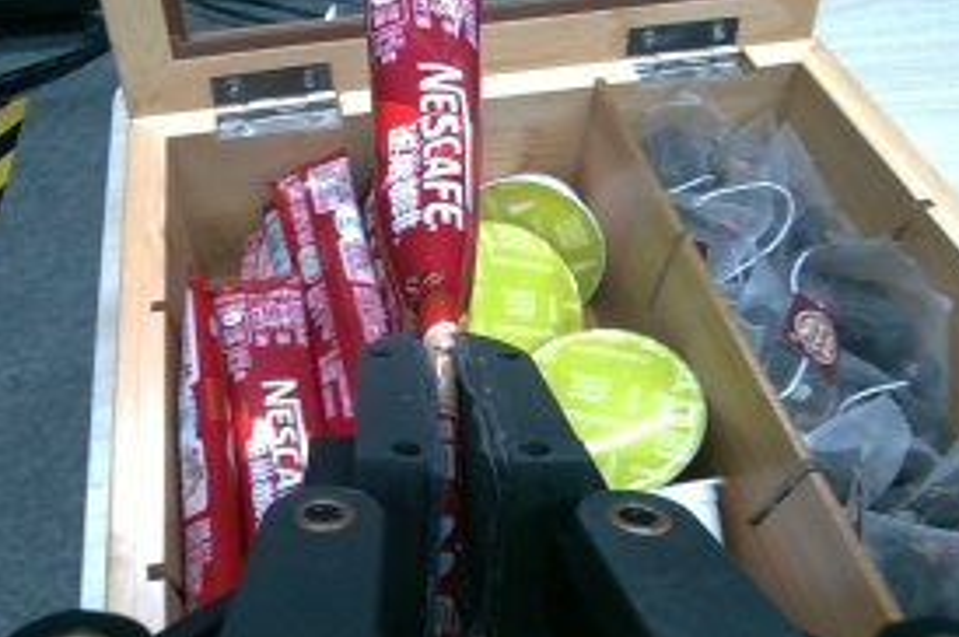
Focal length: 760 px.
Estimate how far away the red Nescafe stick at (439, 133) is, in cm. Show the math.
Physical span ≈ 1.7 cm
Edge pixels: (375, 138), (476, 131)
Apparent span = √((476 - 375)² + (138 - 131)²) = 101 px
Depth = focal length × physical span / apparent span = 760 × 1.7 / 101 = 12.8 cm
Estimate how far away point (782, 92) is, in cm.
25.2
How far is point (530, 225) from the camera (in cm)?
24.5
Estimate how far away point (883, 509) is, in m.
0.18
